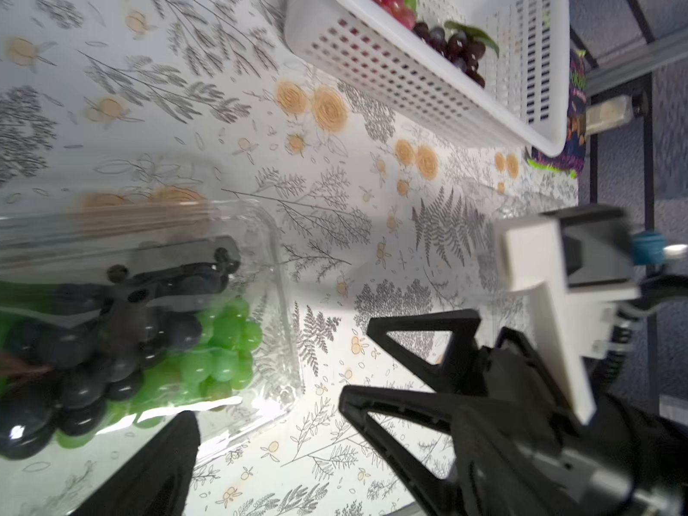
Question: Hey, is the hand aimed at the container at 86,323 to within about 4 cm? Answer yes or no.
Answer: No.

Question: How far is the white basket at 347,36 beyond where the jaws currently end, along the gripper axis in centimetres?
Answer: 19.9 cm.

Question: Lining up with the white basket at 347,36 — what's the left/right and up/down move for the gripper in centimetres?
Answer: 1.9 cm right; 12.7 cm up.

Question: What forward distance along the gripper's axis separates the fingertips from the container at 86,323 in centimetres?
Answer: 3.9 cm.

